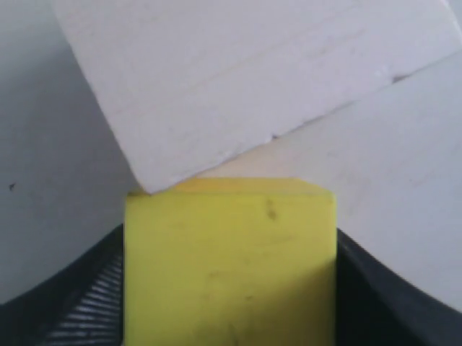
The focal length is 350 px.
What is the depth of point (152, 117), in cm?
7.9
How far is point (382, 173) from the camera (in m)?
0.156
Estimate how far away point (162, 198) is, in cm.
9.2
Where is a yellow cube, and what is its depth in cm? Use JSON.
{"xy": [229, 257], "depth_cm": 9.2}
